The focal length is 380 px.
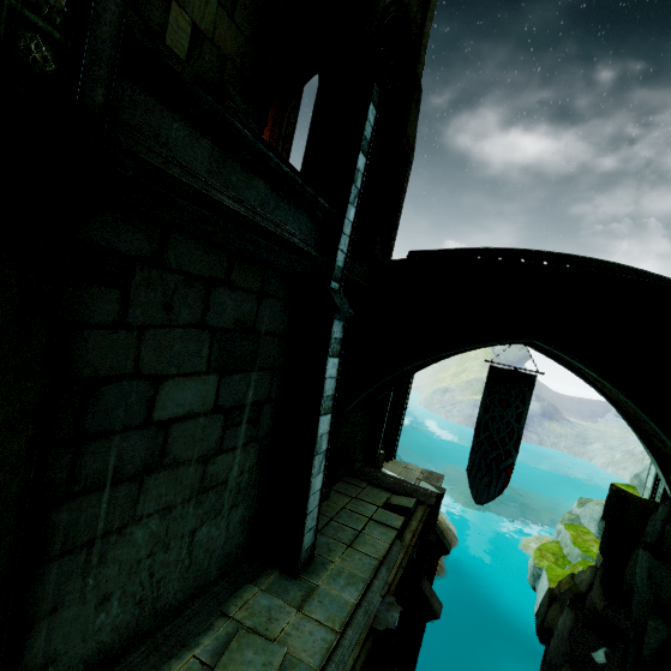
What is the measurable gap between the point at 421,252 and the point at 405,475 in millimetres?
9588

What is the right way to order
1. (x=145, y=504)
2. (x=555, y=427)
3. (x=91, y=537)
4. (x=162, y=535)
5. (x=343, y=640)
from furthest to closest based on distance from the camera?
(x=555, y=427) > (x=343, y=640) > (x=162, y=535) > (x=145, y=504) > (x=91, y=537)

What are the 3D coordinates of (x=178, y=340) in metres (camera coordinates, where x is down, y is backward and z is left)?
(0.06, -4.65, 1.88)

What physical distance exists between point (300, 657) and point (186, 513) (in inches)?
107

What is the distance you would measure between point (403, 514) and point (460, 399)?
54.9 meters

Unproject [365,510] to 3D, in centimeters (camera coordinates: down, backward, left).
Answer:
(483, -1040, -83)

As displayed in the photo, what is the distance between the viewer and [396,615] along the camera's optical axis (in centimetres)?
678

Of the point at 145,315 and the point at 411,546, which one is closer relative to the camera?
the point at 145,315

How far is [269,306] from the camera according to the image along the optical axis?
20.5 feet

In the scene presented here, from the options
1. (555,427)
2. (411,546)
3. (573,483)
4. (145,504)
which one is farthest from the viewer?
(555,427)

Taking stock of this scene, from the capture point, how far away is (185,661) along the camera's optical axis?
16.7 feet

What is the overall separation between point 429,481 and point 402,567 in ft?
27.9

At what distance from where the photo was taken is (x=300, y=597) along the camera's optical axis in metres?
6.73

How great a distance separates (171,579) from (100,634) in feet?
3.41

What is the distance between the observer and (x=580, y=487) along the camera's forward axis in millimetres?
46028

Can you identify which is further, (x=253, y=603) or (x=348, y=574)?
(x=348, y=574)

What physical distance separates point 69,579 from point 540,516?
1859 inches

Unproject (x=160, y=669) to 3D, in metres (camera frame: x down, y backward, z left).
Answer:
(4.37, -4.94, 2.29)

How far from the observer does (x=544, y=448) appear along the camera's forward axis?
176 feet

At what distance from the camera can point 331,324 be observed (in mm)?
7155

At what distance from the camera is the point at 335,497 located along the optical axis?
1087 cm

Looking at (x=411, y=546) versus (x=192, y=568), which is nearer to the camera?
(x=192, y=568)

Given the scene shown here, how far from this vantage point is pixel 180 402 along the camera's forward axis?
4.89 meters
